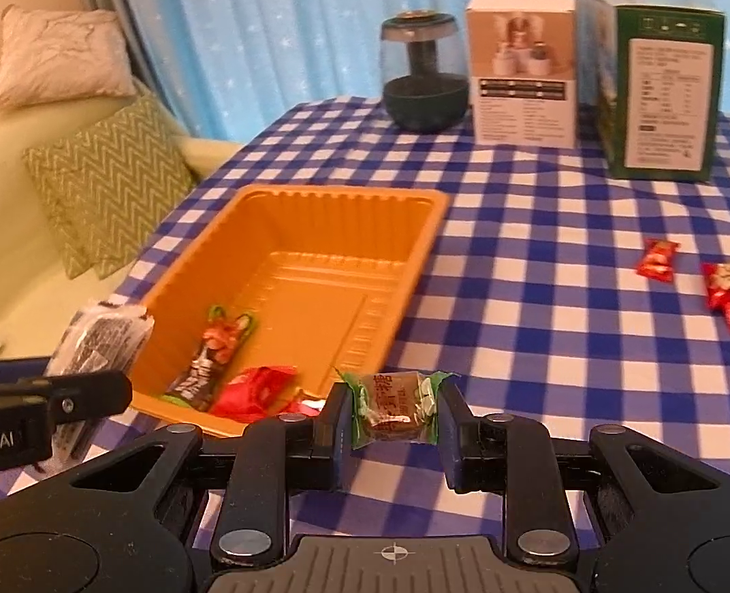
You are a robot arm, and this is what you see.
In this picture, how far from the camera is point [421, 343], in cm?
Close to 39.4cm.
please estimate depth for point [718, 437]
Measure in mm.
Maybe 271mm.
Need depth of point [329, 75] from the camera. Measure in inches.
Depth: 43.3in.
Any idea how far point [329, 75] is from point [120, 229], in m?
roughly 0.643m
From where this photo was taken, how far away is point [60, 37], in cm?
The camera is 112.8cm from point [60, 37].
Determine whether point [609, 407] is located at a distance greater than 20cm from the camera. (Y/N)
Y
